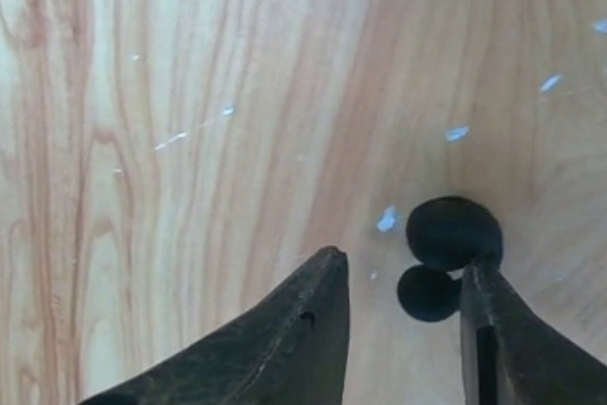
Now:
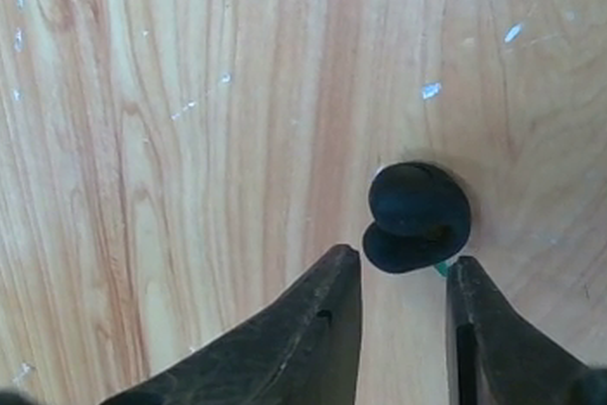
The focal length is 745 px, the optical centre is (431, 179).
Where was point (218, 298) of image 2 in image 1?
[182, 337]
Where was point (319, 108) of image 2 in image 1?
[331, 145]
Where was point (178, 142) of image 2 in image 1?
[159, 174]
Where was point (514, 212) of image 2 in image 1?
[525, 251]
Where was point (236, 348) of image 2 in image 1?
on the gripper
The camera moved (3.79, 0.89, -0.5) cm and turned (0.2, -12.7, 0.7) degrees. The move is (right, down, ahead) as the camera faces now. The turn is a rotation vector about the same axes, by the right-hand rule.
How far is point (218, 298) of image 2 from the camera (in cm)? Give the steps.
Same point in image 1: (182, 337)
Lens distortion: small
Corrected for the turn = (182, 337) rotated by (-0.2, 12.7, -0.7) degrees = (357, 334)
Parallax in x = 357 - 218 = 139 px
Pixels from centre = 357 - 431 = -74 px
Depth = (focal length × move right - pixels from centre × move ahead) / parallax = (745 × 3.79 - (-74) × (-0.5)) / 139 = (2823.55 - 37) / 139 = 2786.55 / 139 = 20.0 cm
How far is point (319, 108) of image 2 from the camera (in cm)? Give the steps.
Same point in image 1: (331, 145)
Lens distortion: small
Corrected for the turn = (331, 145) rotated by (-0.2, 12.7, -0.7) degrees = (497, 148)
Parallax in x = 497 - 319 = 178 px
Pixels from centre = 497 - 431 = 66 px
Depth = (focal length × move right - pixels from centre × move ahead) / parallax = (745 × 3.79 - 66 × (-0.5)) / 178 = (2823.55 - (-33)) / 178 = 2856.55 / 178 = 16.0 cm
